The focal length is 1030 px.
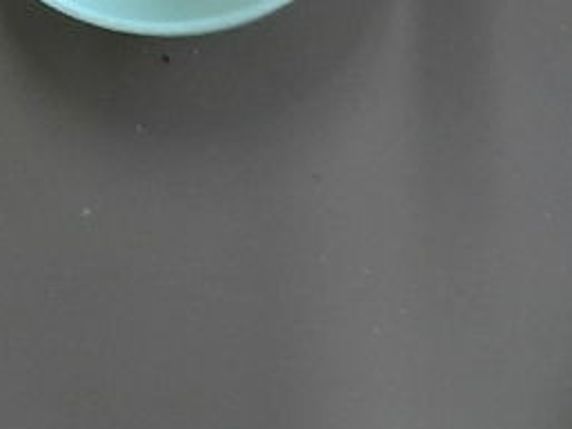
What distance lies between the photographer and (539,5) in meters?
0.340

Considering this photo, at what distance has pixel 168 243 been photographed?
0.347 meters

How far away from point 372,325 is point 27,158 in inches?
5.07

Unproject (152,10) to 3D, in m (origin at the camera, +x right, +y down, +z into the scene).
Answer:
(-0.041, -0.063, 0.318)

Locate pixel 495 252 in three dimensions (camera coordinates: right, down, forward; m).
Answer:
(0.069, 0.013, 0.338)

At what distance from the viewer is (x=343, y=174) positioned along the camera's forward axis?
343 millimetres

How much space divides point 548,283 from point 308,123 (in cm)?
9.6

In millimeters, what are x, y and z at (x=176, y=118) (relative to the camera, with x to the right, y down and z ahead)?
(-37, -32, 348)

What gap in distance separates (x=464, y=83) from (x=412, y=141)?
0.085 ft

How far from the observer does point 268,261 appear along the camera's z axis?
1.129 feet

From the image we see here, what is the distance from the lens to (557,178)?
0.337 metres

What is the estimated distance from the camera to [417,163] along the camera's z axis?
0.341 m

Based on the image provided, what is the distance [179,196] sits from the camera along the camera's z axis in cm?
34.7

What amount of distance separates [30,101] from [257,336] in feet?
0.363

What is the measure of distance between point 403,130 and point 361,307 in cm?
6.1

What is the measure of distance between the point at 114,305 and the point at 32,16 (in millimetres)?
102

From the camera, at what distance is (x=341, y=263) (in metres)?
0.342

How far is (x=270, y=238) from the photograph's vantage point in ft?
1.130
